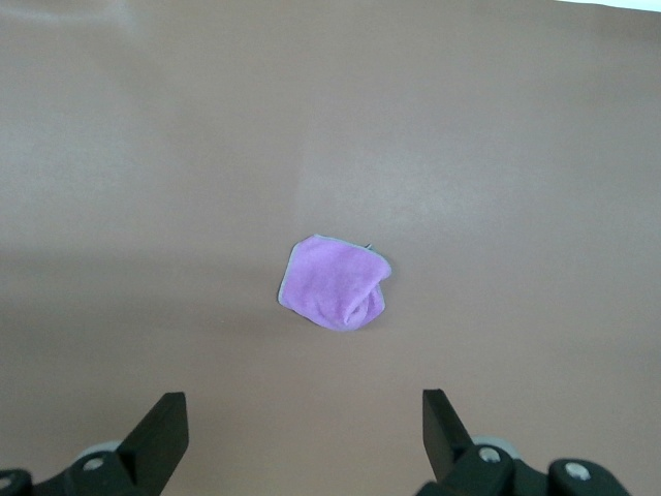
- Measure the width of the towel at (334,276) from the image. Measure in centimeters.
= 15.9
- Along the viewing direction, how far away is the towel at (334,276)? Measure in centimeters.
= 62.6
